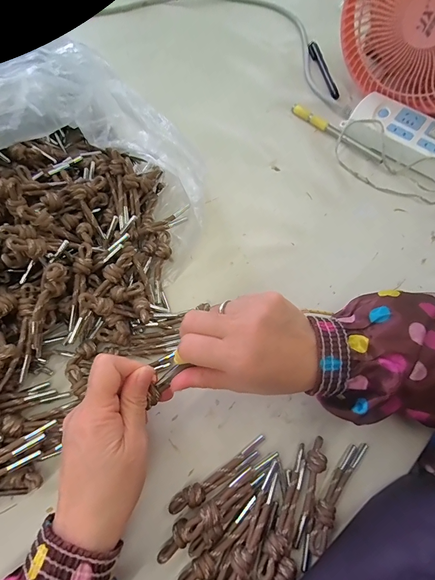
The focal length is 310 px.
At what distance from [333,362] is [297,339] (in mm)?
31

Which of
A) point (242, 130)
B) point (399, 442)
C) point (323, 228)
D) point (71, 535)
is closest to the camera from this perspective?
point (71, 535)

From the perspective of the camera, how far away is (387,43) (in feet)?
1.394

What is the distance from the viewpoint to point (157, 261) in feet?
1.096

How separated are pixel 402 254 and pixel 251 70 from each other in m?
0.395

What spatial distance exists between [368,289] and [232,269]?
0.151 metres

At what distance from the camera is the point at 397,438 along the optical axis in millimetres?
279

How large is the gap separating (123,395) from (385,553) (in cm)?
20.1

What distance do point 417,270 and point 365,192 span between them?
0.388ft

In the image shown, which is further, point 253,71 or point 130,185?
point 253,71

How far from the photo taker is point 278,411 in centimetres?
29.0

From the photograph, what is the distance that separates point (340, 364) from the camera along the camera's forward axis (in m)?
0.232

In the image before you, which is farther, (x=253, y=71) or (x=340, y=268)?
(x=253, y=71)

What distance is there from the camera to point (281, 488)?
26.2 cm

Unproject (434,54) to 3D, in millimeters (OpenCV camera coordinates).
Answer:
(270, -292, 390)

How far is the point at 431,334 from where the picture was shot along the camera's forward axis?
0.250 metres

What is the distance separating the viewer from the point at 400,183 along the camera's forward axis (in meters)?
0.402

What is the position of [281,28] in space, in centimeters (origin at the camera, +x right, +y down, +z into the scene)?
(11.4, -46.4, 55.7)

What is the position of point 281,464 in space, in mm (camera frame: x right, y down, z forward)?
(56, 150, 270)

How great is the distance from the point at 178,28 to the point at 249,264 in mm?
465

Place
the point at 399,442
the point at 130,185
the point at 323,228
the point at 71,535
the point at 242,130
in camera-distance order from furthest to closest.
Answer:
the point at 242,130
the point at 323,228
the point at 130,185
the point at 399,442
the point at 71,535

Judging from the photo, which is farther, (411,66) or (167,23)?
(167,23)

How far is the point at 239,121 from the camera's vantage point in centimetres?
46.4
